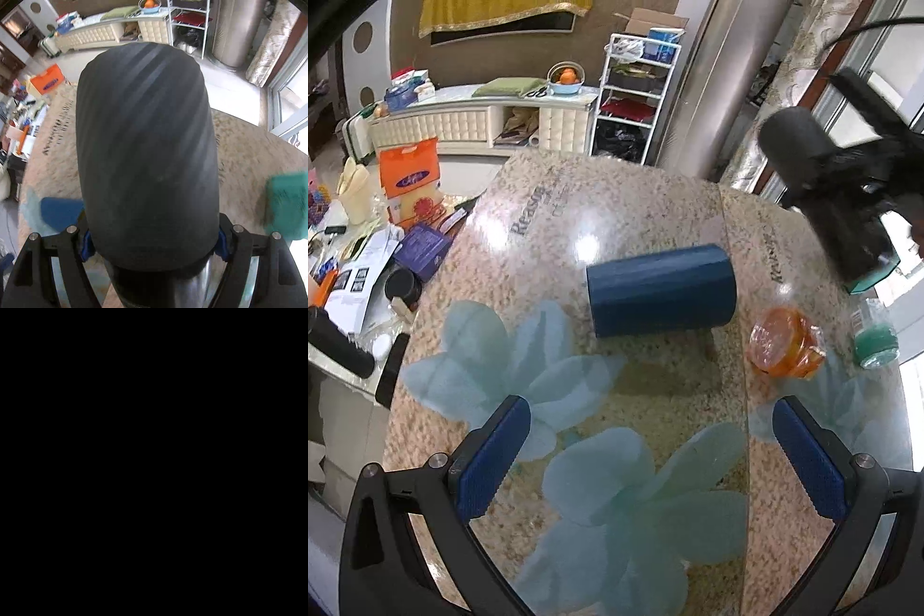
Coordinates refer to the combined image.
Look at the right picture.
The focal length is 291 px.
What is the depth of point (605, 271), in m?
0.23
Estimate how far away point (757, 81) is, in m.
1.11
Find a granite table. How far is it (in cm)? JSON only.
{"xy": [548, 265], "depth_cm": 28.3}
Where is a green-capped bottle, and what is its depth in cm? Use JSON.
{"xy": [873, 339], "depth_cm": 29.8}
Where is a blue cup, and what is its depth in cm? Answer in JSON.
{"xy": [659, 289], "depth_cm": 22.6}
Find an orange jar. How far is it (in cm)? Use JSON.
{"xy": [785, 343], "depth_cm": 24.0}
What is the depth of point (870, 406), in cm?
29.8
